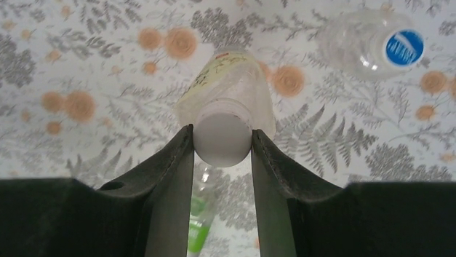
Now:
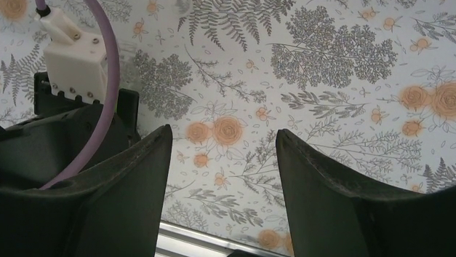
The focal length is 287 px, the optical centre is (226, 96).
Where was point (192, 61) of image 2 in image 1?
hidden
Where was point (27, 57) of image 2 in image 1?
[94, 158]
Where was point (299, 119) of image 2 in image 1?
hidden
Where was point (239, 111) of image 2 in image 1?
hidden
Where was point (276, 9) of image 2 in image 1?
[358, 143]
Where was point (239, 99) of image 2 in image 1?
hidden
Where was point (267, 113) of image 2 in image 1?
hidden
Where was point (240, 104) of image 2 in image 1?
hidden
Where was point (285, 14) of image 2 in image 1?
[366, 149]
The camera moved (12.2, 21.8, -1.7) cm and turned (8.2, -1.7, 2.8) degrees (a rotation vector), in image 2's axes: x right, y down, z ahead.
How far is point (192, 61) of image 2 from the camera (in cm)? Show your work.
In image 1: hidden, so can't triangulate
Depth ≈ 39.0 cm
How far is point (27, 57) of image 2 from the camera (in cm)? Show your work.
In image 1: (94, 158)
Lens distortion: small
With the camera's turn undone = (94, 158) rotated by (-8.2, 1.7, -2.8) degrees = (103, 208)
Parallax in y = 208 − 57 = 151 px
Pixels from centre = 208 − 96 = 112 px
Depth = (focal length × move down − pixels from centre × move ahead) / parallax = (287 × 21.8 − 112 × (-1.7)) / 151 = (6256.6 − (-190.4)) / 151 = 6447 / 151 = 42.7 cm
